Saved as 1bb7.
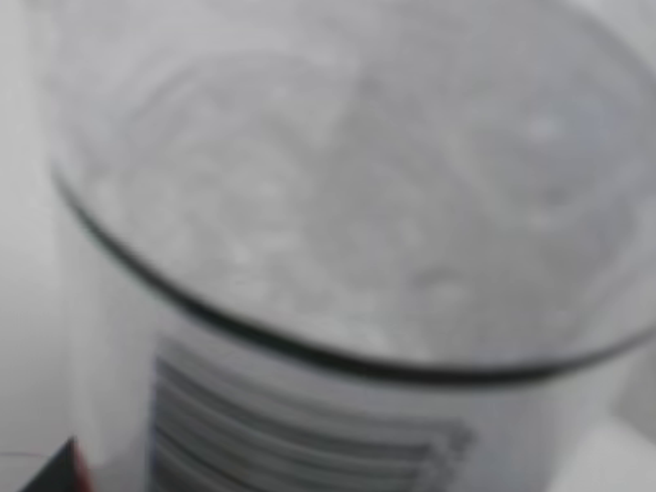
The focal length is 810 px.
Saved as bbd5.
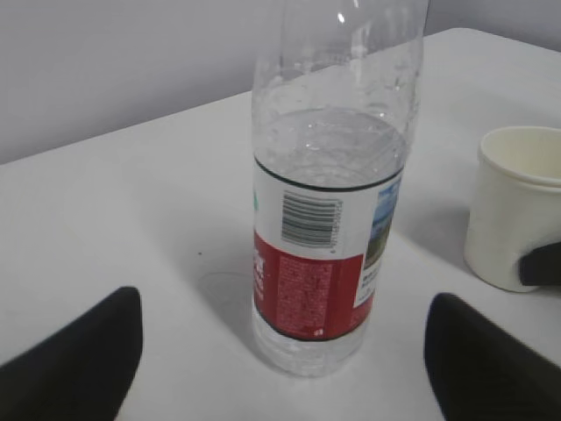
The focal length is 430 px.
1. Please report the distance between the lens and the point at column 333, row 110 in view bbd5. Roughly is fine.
~152 millimetres
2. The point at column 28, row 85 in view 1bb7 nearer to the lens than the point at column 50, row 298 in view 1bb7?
no
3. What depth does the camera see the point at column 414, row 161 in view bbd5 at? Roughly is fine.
~406 millimetres
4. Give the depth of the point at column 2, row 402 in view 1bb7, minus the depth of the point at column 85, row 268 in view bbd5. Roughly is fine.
-99 millimetres
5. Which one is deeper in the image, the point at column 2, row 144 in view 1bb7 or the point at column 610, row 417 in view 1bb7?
the point at column 2, row 144 in view 1bb7
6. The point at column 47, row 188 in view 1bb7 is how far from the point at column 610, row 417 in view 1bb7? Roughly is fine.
~176 millimetres
